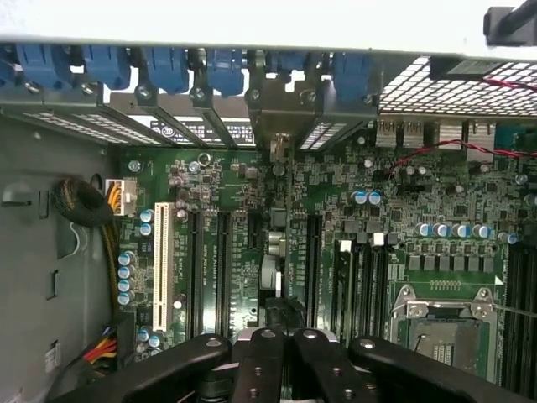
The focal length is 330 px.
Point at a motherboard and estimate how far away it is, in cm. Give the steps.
Location: (390, 248)
Edges: (121, 236), (508, 259)
Size in pixels = √((508 − 121)² + (259 − 236)²) = 388 px
True size ≈ 27.4 cm
Distance from the camera = focal length × true size / size in pixels = 330 × 27.4 / 388 = 23.3 cm
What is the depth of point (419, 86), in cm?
14.7
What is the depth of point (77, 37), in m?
0.078
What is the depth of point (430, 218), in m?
0.230
